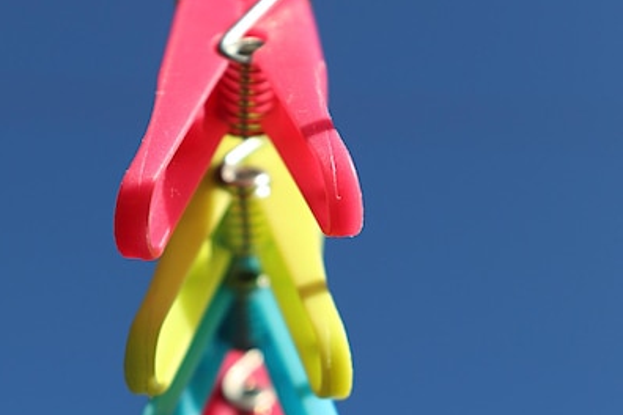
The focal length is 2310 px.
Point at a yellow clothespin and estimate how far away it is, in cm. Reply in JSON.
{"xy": [213, 260], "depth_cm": 47.0}
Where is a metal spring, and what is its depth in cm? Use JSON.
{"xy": [244, 98], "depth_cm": 44.8}
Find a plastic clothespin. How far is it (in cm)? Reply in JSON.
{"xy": [238, 87], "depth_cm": 44.7}
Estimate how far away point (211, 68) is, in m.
0.442
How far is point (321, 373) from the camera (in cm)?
44.7
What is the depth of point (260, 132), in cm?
45.4
